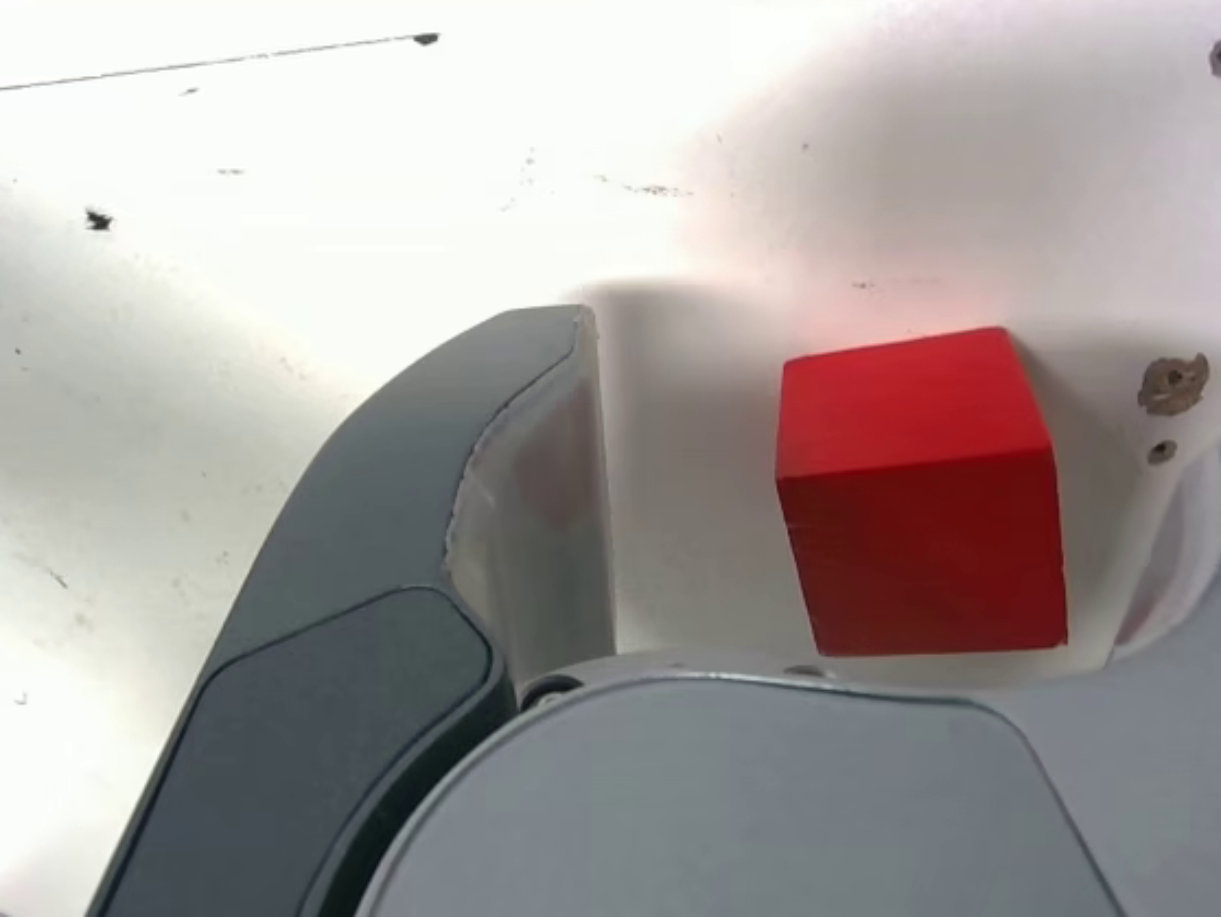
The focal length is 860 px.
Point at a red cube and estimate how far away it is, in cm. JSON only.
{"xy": [920, 491], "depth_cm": 12.7}
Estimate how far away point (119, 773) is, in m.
0.308
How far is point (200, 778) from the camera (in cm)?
6.6
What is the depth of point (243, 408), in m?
0.205
